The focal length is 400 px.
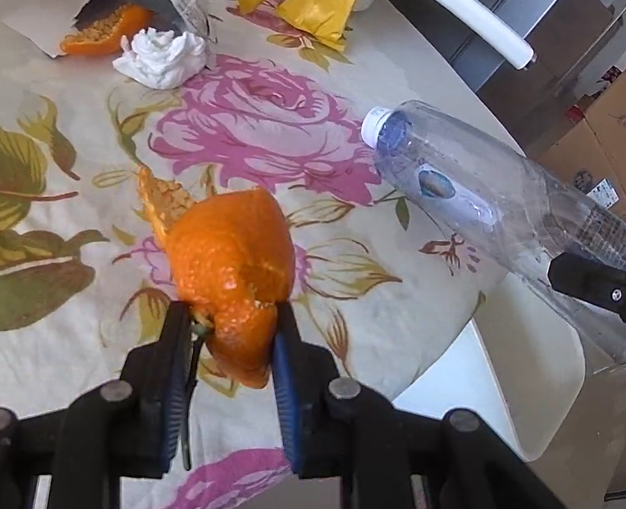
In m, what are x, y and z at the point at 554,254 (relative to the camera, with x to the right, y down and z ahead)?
(0.122, 0.003, 0.174)

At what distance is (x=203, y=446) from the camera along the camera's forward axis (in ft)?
0.502

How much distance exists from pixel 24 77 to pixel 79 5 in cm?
6.0

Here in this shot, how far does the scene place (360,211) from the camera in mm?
257

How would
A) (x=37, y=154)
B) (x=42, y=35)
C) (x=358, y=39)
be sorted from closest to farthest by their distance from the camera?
1. (x=37, y=154)
2. (x=42, y=35)
3. (x=358, y=39)

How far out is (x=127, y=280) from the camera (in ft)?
0.547

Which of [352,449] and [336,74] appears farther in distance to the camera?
[336,74]

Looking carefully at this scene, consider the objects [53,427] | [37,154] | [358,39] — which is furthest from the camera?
[358,39]

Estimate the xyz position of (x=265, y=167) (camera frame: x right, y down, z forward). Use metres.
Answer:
(-0.028, -0.052, 0.235)

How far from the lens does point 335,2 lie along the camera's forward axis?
11.97 inches

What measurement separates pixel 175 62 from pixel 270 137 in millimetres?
77

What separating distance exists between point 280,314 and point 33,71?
216mm

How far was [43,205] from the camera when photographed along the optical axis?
158mm

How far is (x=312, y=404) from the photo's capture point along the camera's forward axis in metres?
0.078

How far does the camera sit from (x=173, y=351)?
85 mm

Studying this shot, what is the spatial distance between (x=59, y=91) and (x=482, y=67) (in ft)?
1.965

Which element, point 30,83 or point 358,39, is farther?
point 358,39

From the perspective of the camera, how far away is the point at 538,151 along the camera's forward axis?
1.195 m

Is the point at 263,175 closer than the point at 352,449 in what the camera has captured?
No

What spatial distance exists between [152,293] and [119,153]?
3.17 inches

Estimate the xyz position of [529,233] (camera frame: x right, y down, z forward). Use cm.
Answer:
(11.2, -0.7, 18.4)

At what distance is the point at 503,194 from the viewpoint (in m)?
0.194

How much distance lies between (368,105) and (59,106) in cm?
24.2
